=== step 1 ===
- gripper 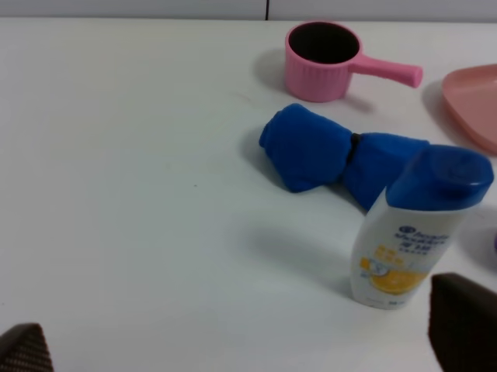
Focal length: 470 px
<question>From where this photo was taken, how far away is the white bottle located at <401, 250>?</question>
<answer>Approximately 12.5 inches.</answer>
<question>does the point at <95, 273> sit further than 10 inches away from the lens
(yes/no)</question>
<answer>Yes.</answer>
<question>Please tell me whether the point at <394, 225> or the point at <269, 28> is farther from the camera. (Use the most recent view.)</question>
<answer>The point at <269, 28>.</answer>
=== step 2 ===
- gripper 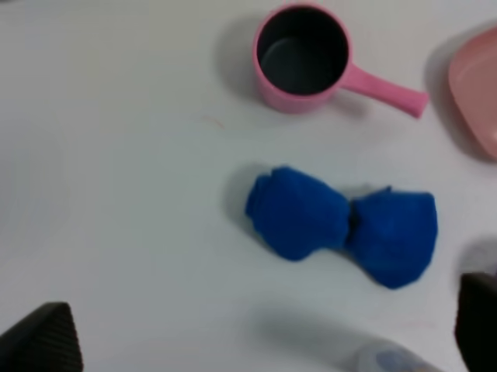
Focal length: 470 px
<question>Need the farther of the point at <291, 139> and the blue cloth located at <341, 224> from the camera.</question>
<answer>The point at <291, 139>.</answer>
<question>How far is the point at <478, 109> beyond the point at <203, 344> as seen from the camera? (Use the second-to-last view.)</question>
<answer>Approximately 7.5 inches.</answer>
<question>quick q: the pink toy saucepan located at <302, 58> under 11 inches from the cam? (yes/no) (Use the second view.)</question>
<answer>No.</answer>
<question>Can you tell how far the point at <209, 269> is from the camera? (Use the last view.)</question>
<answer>Approximately 17.7 inches.</answer>
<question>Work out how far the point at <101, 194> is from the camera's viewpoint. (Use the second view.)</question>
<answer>Approximately 18.0 inches.</answer>
